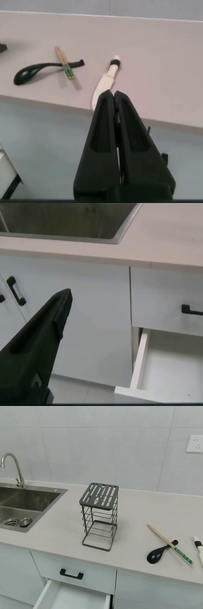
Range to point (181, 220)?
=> About 60.3 cm from the camera.
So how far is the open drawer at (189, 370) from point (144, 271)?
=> Roughly 40.7 cm.
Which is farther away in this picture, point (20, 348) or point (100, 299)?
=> Point (100, 299), I'd say.
